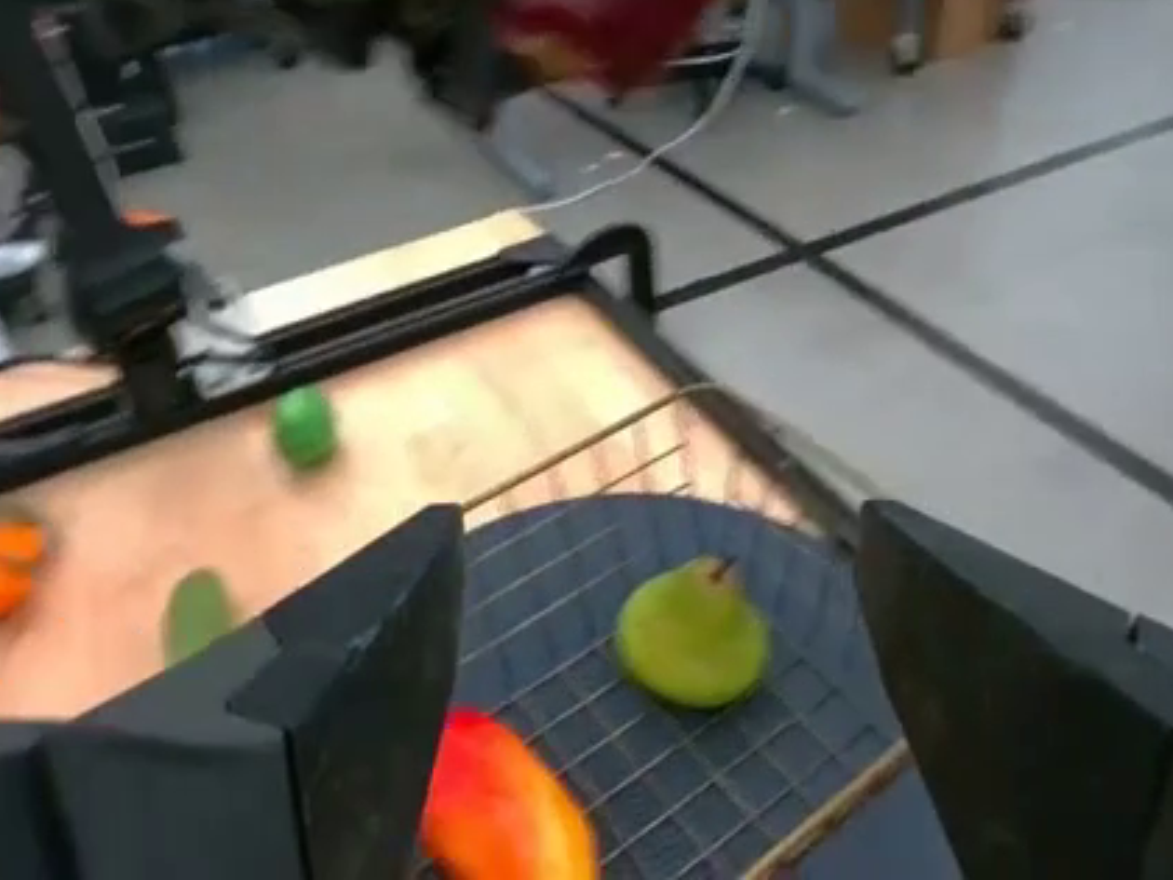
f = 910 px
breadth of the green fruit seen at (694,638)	7.4 cm
